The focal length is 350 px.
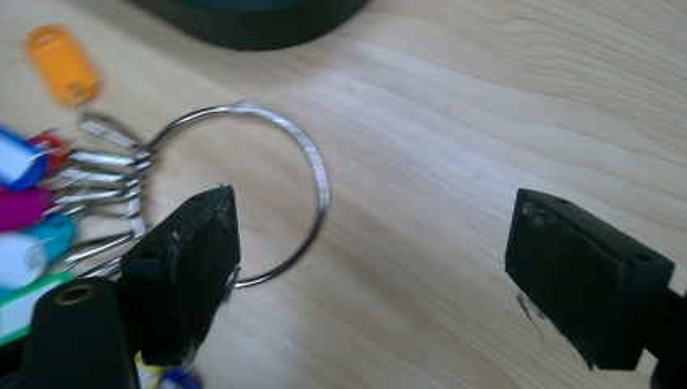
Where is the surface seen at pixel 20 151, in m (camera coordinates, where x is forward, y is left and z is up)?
(0.152, 0.140, 0.018)

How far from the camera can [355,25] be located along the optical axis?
7.17 inches

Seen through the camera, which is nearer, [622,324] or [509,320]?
[622,324]

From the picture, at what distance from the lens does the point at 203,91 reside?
176 mm

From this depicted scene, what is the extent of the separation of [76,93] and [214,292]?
154 mm

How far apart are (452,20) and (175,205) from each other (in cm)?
16.9

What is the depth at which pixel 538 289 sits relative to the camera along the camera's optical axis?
0.086m

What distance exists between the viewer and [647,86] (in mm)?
180

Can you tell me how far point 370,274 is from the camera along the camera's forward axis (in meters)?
0.165

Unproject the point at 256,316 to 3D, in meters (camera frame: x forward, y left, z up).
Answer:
(0.161, 0.039, -0.056)

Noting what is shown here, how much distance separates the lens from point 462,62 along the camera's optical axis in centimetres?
18.0

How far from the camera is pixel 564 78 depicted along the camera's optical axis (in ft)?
0.590

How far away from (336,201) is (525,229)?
94 mm

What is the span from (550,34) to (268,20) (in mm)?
145

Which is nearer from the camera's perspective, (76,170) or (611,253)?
(611,253)

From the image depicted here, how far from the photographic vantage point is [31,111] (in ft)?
0.569

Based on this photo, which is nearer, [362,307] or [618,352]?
[618,352]
